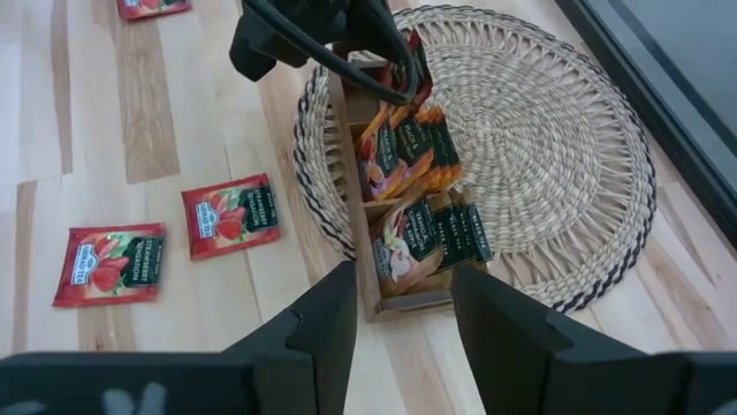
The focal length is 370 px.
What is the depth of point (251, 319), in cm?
29.6
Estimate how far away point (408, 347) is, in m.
0.298
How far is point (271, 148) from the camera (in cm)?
36.0
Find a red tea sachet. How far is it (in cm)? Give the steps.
Pixel: (111, 270)
Endpoints: (63, 268), (160, 262)
Apparent span = √((160 - 63)² + (268 - 262)²) = 97 px
Physical span ≈ 7.4 cm
Distance from the camera = focal length × physical span / apparent span = 370 × 7.4 / 97 = 28.2 cm
